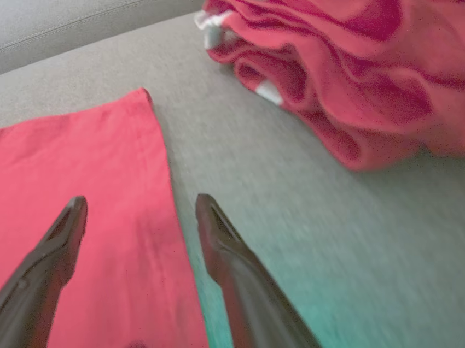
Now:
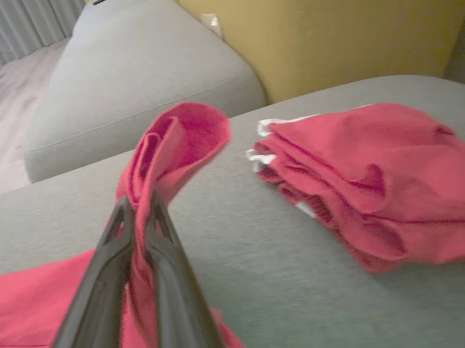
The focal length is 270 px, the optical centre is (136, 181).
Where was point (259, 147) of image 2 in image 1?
[211, 5]
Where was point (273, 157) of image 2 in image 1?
[230, 13]
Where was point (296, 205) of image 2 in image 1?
[257, 90]
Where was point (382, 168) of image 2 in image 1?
out of view
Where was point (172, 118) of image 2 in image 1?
moved
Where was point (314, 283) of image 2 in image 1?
[269, 189]
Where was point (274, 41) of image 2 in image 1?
out of view
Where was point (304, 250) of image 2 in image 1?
[261, 146]
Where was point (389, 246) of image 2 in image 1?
[396, 114]
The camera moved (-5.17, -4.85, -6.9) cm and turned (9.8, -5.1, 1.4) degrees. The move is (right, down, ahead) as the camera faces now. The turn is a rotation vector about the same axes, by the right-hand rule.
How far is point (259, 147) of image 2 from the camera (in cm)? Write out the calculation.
In image 1: (211, 5)
Lens distortion: small
Without the rotation = (211, 5) rotated by (-9.8, 5.1, -1.4) degrees = (226, 59)
Shift in y = 59 - 147 = -88 px
Pixels from centre = 59 - 181 = -122 px
Depth = (focal length * move down - pixels from centre * move ahead) / shift = (270 * (-4.85) - (-122) * (-6.9)) / (-88) = (-1309.5 - 841.8) / (-88) = -2151.3 / (-88) = 24.4 cm
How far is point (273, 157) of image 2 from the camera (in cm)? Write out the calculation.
In image 1: (230, 13)
Lens distortion: small
Without the rotation = (230, 13) rotated by (-9.8, 5.1, -1.4) degrees = (245, 65)
Shift in y = 65 - 157 = -92 px
Pixels from centre = 65 - 181 = -116 px
Depth = (focal length * move down - pixels from centre * move ahead) / shift = (270 * (-4.85) - (-116) * (-6.9)) / (-92) = (-1309.5 - 800.4) / (-92) = -2109.9 / (-92) = 22.9 cm
